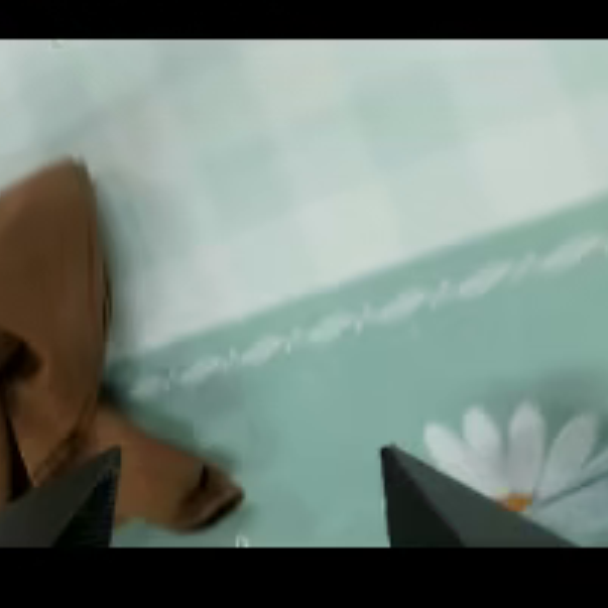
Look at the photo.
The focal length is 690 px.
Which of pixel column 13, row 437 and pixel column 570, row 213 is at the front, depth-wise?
pixel column 570, row 213
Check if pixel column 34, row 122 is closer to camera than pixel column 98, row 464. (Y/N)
N
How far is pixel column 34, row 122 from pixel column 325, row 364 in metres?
0.207 m
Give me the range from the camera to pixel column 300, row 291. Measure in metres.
0.336 m
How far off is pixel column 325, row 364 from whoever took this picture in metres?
0.336 m
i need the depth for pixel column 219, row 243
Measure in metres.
0.347 m
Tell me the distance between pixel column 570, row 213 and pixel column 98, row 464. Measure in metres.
0.222 m
